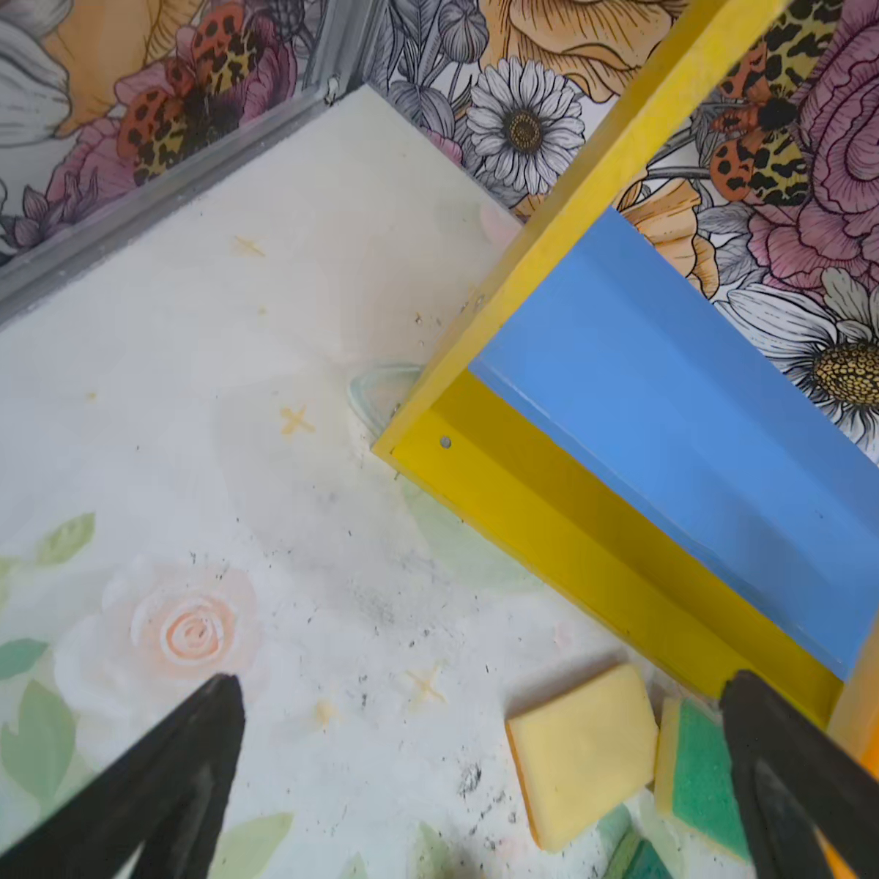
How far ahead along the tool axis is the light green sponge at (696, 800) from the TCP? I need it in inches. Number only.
5
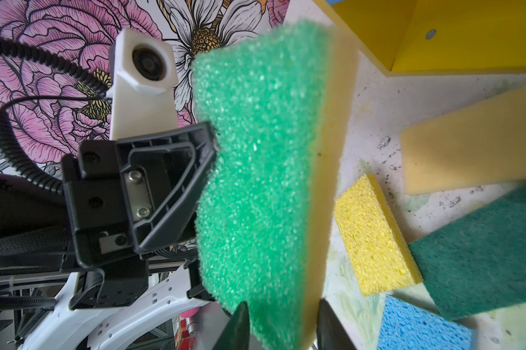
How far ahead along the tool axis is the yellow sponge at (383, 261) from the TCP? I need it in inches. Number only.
4
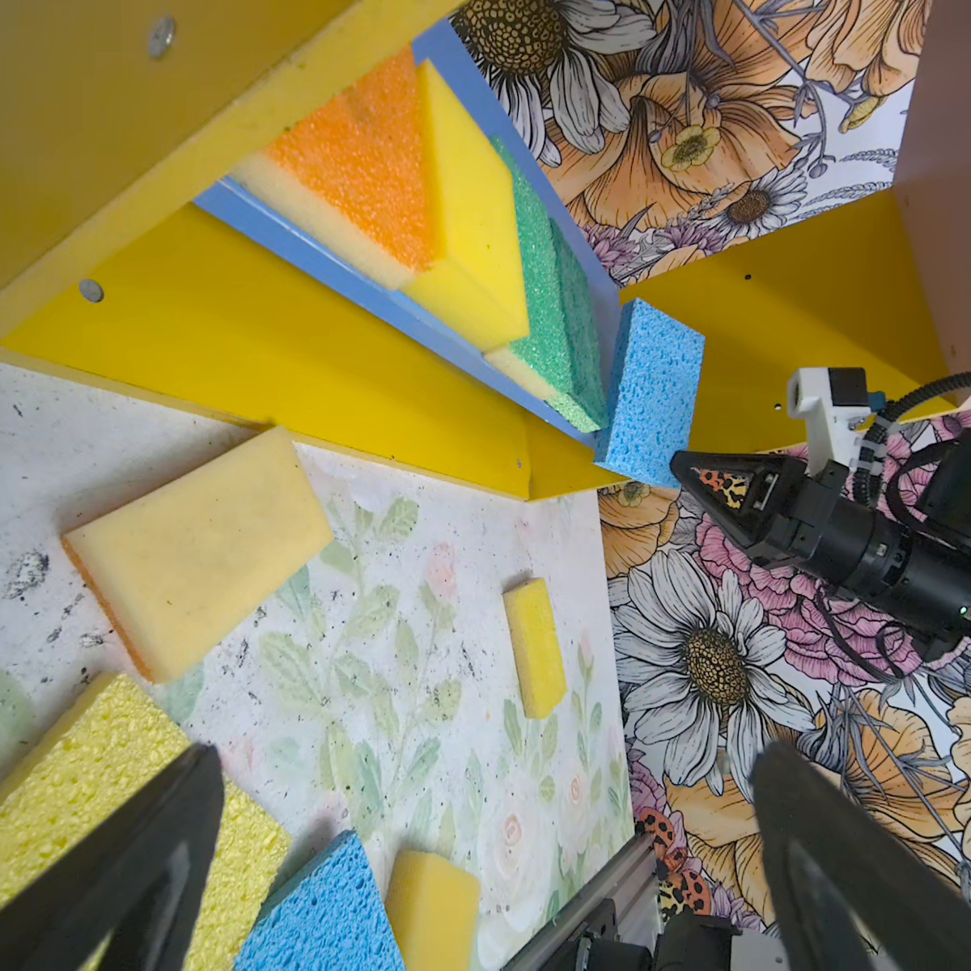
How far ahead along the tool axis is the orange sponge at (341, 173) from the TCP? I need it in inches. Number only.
4
